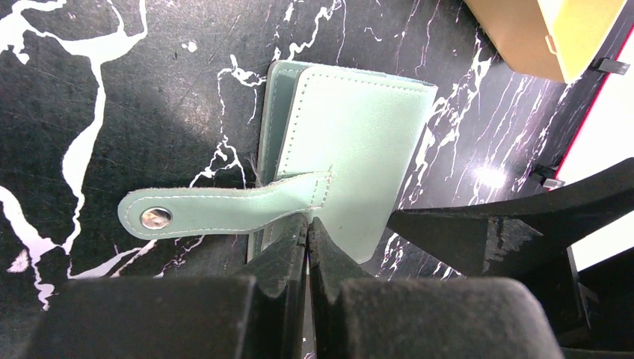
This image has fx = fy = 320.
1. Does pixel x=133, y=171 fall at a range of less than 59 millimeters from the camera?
Nope
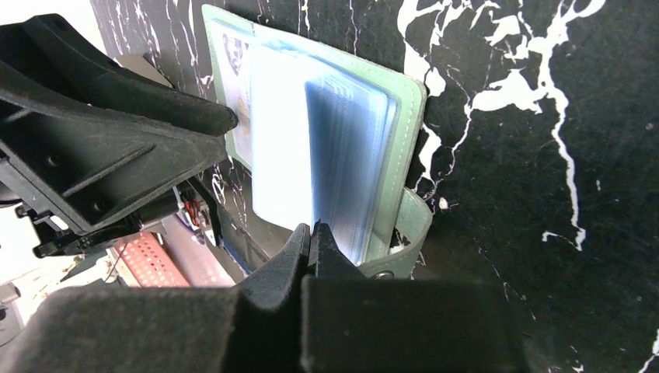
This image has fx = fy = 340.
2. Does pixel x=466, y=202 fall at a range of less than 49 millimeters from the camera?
Nope
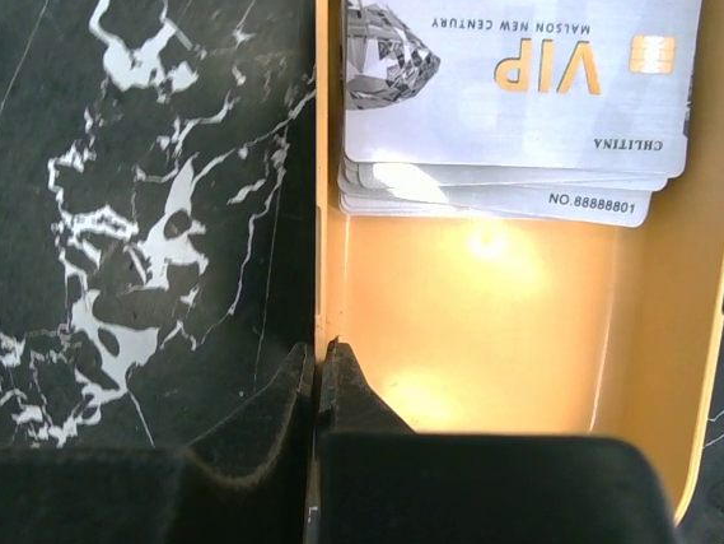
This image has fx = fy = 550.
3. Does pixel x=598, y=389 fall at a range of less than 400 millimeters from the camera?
Yep
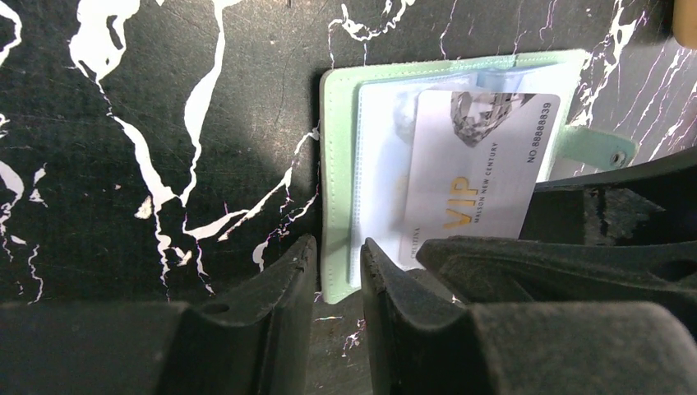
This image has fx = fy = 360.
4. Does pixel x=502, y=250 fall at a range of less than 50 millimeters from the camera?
Nope
